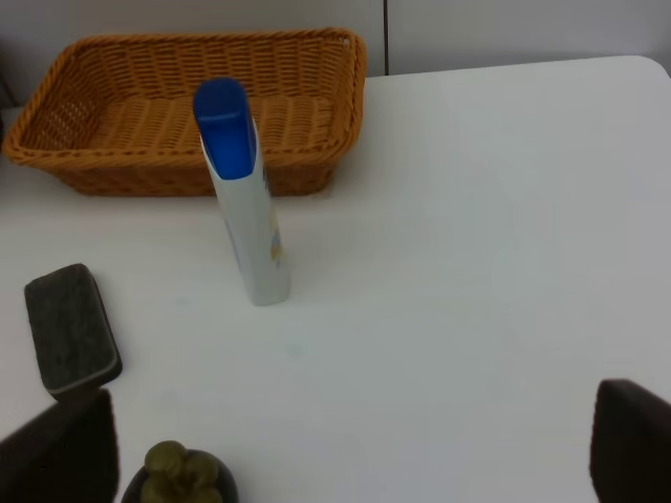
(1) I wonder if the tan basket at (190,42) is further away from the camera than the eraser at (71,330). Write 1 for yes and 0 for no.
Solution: 1
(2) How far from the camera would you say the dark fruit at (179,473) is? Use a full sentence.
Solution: The dark fruit at (179,473) appears at a camera distance of 12.7 inches.
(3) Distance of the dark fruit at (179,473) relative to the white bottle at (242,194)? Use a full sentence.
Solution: The white bottle at (242,194) and the dark fruit at (179,473) are 6.2 inches apart.
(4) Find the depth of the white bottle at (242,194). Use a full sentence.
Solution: Measured from the camera, the white bottle at (242,194) is 15.0 inches away.
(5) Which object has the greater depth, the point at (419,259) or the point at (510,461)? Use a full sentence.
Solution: Between the point at (419,259) and the point at (510,461), the greater distance from the camera belongs to the point at (419,259).
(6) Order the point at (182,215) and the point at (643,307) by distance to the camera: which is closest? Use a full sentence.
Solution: Of the point at (182,215) and the point at (643,307), nearest the camera position is the point at (643,307).
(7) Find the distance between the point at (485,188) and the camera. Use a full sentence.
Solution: The z-distance from the camera to the point at (485,188) is 21.1 inches.
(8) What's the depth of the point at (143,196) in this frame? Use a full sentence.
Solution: From where the picture was taken, the point at (143,196) is about 21.8 inches away.
